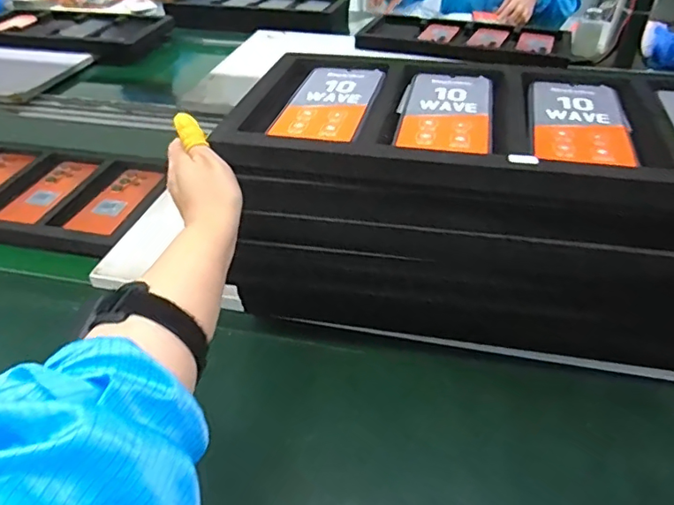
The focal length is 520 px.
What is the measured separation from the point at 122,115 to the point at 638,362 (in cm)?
99.3

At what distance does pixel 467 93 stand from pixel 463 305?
0.20 meters

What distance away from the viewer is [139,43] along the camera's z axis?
4.247ft

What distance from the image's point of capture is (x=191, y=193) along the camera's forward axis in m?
0.40

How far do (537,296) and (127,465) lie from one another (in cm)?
34.8

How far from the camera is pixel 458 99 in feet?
1.60

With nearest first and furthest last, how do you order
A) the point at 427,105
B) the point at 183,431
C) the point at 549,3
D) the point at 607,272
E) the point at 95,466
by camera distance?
the point at 95,466 < the point at 183,431 < the point at 607,272 < the point at 427,105 < the point at 549,3

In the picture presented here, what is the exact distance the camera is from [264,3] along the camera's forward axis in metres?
1.46

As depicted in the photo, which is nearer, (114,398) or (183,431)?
(114,398)

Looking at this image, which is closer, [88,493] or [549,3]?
[88,493]

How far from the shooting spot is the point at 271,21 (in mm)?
1381

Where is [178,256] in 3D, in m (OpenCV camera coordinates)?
(-0.112, 0.003, 0.369)

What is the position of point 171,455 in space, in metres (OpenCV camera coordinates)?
(-0.086, 0.105, 0.270)

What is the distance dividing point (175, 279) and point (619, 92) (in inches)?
17.21

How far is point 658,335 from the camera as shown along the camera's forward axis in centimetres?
45.9

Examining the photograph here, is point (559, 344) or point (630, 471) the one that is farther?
point (559, 344)

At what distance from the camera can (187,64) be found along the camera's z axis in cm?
137.5

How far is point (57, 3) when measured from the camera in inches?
61.70

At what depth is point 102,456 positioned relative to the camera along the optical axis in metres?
0.24

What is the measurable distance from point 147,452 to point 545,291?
338mm

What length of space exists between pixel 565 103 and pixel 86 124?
92.5 centimetres

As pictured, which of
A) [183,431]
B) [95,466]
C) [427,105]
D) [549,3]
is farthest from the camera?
[549,3]

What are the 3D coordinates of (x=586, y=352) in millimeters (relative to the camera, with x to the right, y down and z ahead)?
(237, 95, 494)
